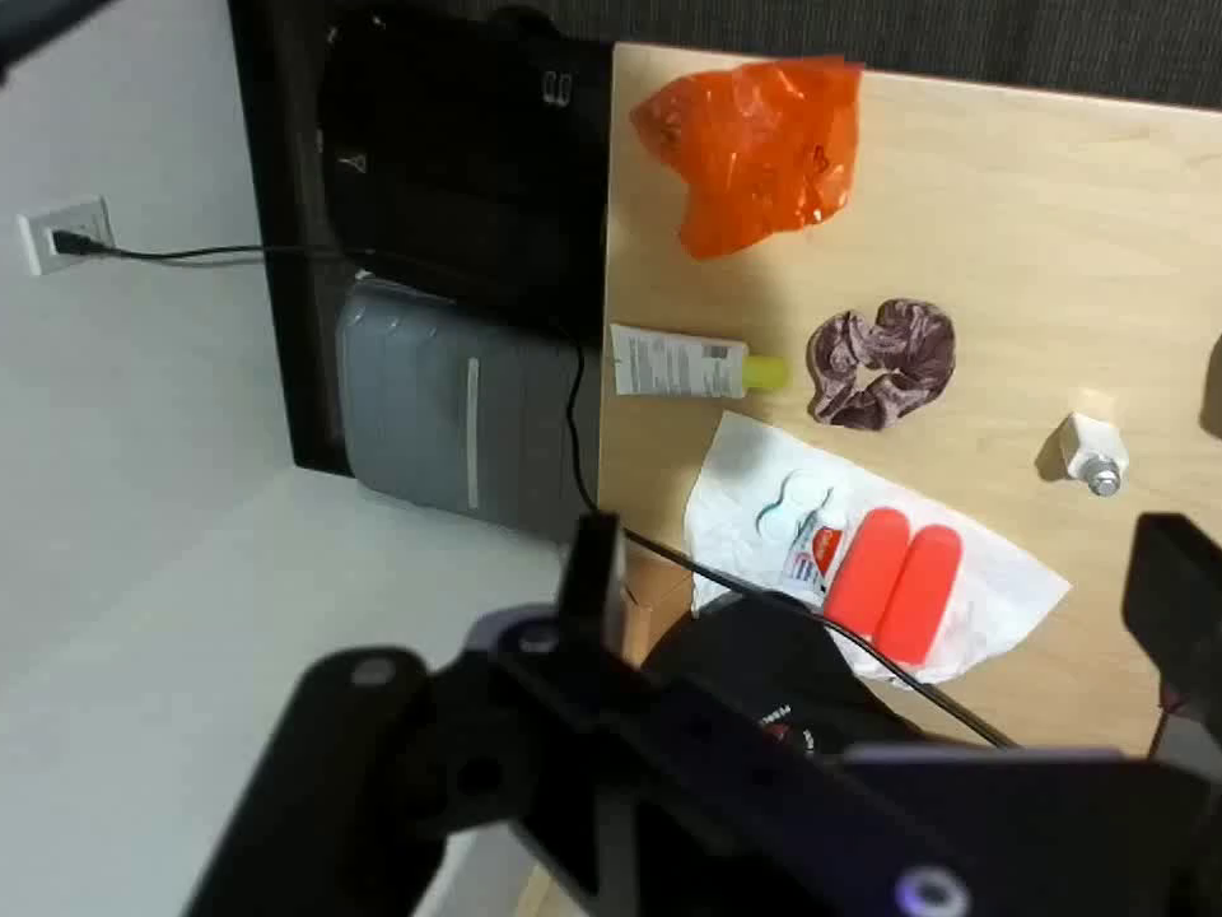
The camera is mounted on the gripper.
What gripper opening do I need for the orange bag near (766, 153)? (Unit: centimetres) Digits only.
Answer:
11.9
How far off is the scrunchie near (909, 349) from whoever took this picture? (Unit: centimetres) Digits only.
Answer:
59.7
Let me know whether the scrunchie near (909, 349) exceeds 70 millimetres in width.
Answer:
yes
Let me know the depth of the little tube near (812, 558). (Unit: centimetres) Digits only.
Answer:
70.5
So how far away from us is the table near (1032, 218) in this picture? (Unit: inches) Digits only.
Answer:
22.5
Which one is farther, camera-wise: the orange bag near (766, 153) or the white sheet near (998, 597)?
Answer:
white sheet
